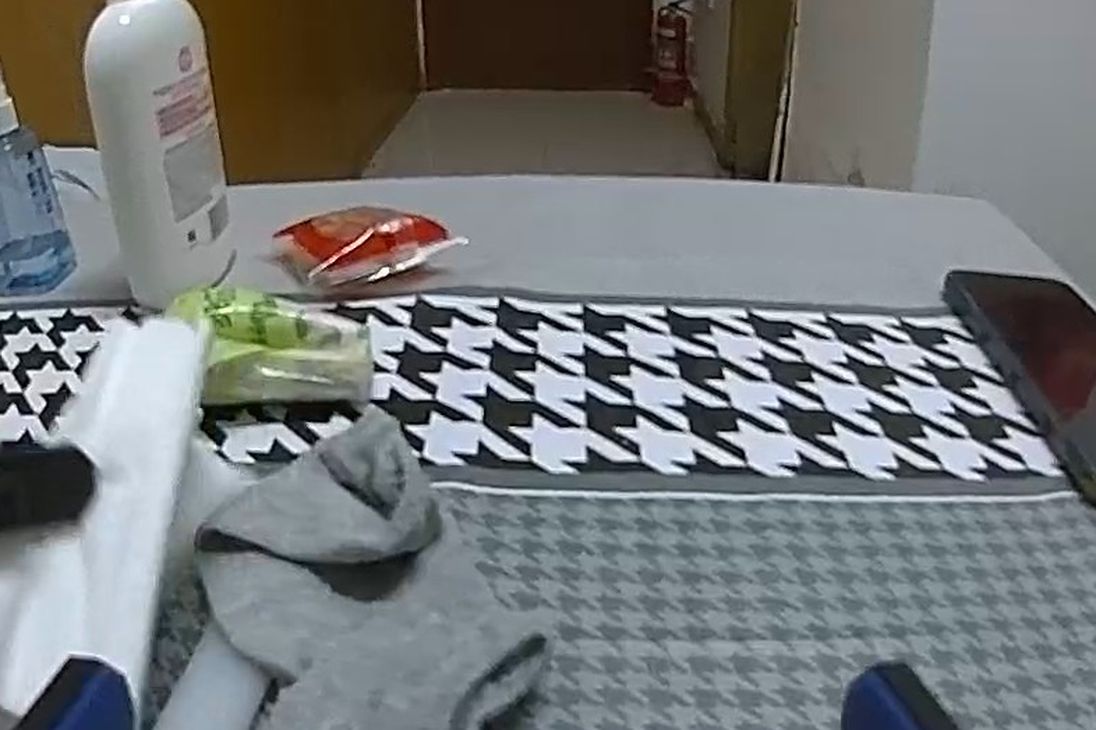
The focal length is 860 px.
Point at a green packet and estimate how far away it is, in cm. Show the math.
Location: (274, 342)
Edge pixels: (270, 296), (272, 406)
Apparent span = sqrt((272 - 270)^2 + (406 - 296)^2) = 110 px
Actual span ≈ 3.9 cm
Depth = focal length * actual span / apparent span = 860 * 3.9 / 110 = 30.5 cm
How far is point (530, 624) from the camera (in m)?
0.210
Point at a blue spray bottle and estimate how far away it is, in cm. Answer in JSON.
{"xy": [9, 194], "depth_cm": 39.1}
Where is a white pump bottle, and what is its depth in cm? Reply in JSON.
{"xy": [156, 128], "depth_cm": 33.9}
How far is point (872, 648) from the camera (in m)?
0.208
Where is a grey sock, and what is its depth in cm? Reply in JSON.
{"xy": [366, 627], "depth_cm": 21.8}
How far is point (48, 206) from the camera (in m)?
0.410
